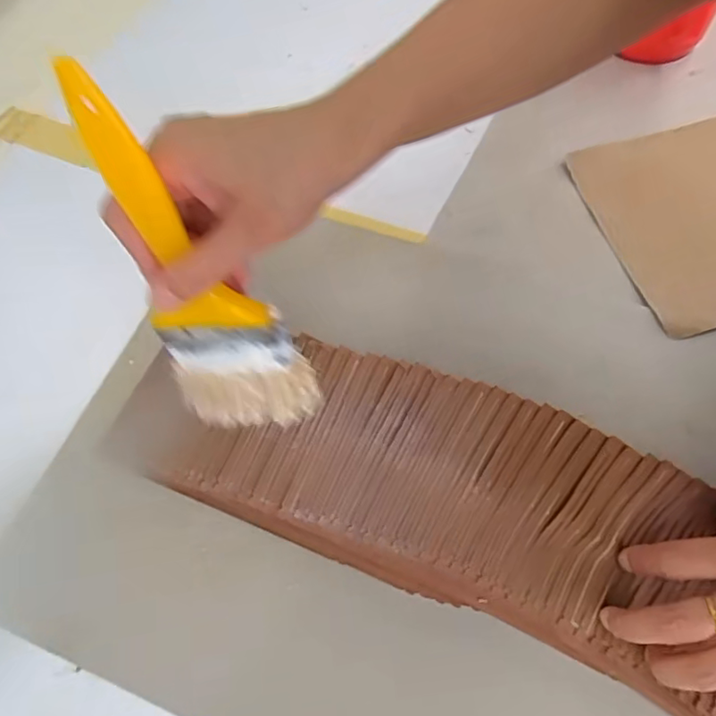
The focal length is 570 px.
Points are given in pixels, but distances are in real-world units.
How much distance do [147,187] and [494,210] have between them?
0.312 m

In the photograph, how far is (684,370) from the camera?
41.7cm

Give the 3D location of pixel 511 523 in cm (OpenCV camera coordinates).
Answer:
(9.1, 9.9, 34.0)

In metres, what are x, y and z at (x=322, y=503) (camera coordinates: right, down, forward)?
(-0.022, 0.090, 0.354)

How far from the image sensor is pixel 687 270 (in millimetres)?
445

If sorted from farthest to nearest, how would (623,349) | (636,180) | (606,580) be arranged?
(636,180)
(623,349)
(606,580)

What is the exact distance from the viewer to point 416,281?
46.1cm

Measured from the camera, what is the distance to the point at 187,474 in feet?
1.251

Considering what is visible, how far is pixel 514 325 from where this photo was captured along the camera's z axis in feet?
1.476

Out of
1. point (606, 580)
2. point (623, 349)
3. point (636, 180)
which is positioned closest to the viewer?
point (606, 580)

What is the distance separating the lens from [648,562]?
0.990ft

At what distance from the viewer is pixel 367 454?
36.0cm

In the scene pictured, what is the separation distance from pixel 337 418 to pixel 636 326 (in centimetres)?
24.0

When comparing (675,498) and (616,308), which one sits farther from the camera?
(616,308)

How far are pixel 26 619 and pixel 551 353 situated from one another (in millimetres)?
397

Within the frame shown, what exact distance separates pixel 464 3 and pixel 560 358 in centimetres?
25.8

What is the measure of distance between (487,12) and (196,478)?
1.042ft

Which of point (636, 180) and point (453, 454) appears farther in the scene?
point (636, 180)

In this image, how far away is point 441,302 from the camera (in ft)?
1.505

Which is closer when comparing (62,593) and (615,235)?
(62,593)

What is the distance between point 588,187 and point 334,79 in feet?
1.487

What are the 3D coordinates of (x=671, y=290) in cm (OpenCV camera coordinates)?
(23.9, -5.1, 43.4)

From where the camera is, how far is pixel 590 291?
0.445 metres
